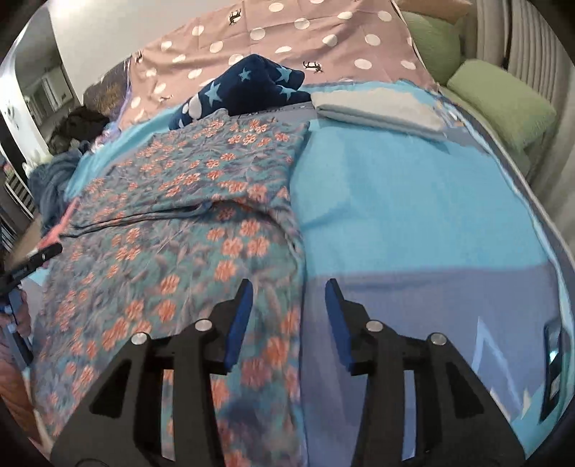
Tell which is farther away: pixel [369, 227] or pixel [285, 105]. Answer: Pixel [285, 105].
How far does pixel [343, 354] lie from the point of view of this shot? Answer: 7.3 centimetres.
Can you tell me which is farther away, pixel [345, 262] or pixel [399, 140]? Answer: Pixel [399, 140].
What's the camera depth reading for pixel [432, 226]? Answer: 17.2 centimetres.
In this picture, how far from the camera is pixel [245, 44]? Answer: 70.4 centimetres.
